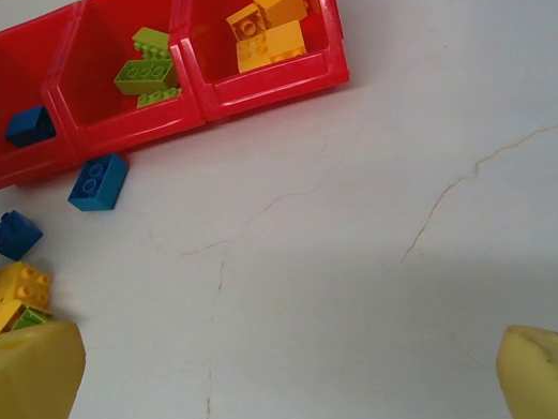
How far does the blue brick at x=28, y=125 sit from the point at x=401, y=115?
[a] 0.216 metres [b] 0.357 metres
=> [b] 0.357 metres
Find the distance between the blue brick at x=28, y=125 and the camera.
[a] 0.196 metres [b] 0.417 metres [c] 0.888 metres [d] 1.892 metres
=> [b] 0.417 metres
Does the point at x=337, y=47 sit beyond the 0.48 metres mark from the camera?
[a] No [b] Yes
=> [a] No
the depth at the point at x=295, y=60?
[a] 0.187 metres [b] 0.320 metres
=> [b] 0.320 metres
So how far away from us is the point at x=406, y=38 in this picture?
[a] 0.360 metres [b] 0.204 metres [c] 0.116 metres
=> [a] 0.360 metres
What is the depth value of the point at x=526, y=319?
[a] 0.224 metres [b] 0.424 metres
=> [a] 0.224 metres
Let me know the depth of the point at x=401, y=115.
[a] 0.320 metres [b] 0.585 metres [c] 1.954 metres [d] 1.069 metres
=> [a] 0.320 metres
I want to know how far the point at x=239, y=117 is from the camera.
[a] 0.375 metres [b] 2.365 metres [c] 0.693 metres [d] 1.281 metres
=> [a] 0.375 metres
